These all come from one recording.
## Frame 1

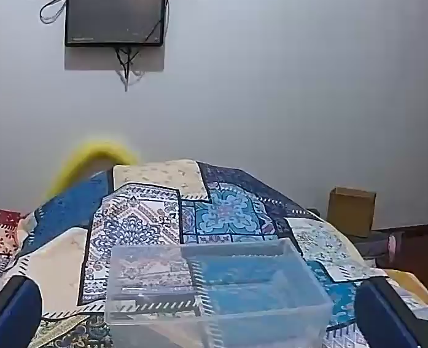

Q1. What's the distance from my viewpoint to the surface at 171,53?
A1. Roughly 1.50 meters.

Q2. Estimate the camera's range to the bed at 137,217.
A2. Roughly 0.70 meters.

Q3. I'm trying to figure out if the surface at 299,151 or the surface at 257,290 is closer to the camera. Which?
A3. The surface at 257,290.

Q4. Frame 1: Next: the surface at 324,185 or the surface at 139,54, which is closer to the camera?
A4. The surface at 139,54.

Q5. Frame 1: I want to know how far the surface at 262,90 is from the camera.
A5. Roughly 1.61 meters.

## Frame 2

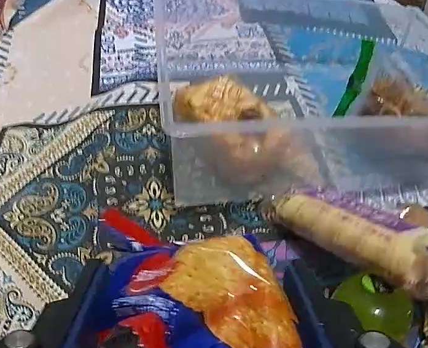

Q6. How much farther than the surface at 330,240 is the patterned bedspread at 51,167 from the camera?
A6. Roughly 0.06 meters.

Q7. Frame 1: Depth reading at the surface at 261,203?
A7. Roughly 0.84 meters.

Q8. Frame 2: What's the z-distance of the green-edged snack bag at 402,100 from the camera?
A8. Roughly 0.24 meters.

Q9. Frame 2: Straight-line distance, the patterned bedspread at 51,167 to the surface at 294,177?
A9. Roughly 0.16 meters.

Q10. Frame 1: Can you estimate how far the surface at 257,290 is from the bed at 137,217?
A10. Roughly 0.28 meters.

